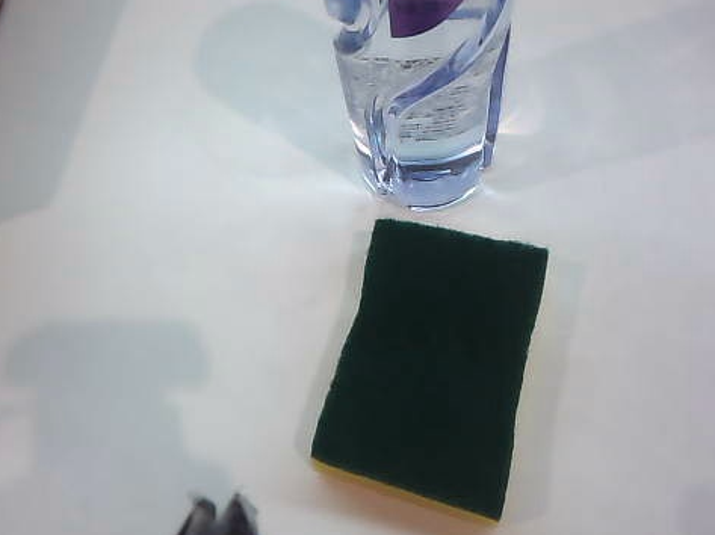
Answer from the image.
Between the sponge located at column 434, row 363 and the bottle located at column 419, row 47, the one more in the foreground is the bottle.
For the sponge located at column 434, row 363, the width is 7 cm.
